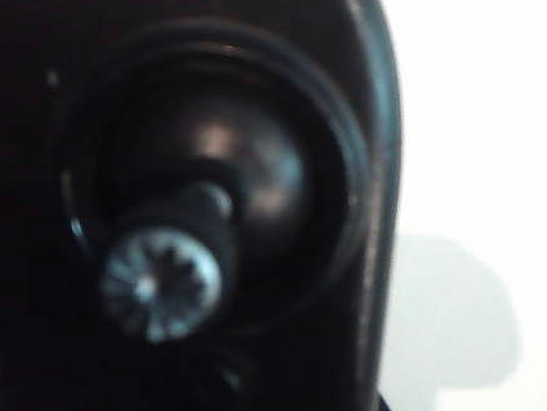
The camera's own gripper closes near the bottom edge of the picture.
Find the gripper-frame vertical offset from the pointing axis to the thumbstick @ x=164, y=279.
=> Up by 4.2 cm
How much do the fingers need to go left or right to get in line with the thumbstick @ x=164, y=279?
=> Left by 0.3 cm
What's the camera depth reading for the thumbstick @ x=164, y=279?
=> ~5.8 cm
